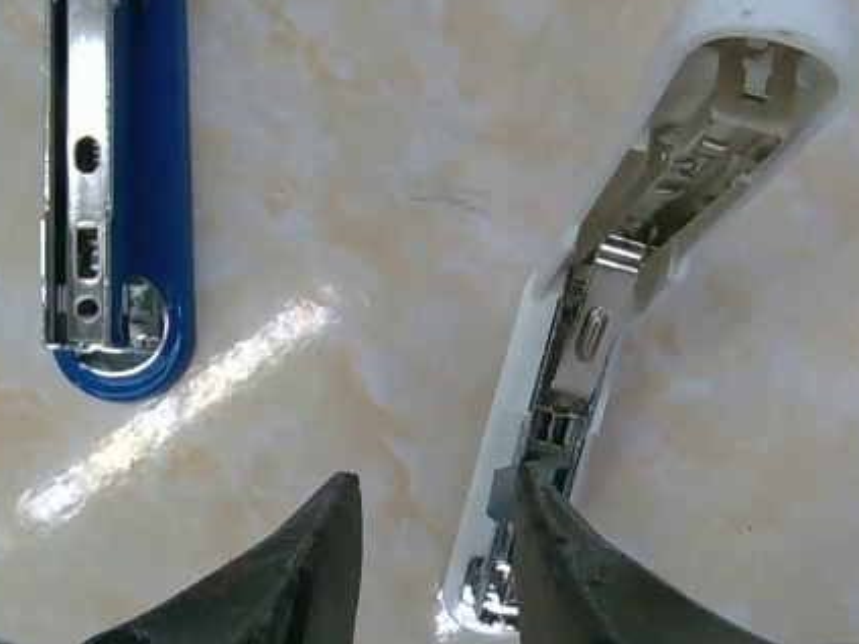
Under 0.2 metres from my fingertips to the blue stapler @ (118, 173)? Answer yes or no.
yes
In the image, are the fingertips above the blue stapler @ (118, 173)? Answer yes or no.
no
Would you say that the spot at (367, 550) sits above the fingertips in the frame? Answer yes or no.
no
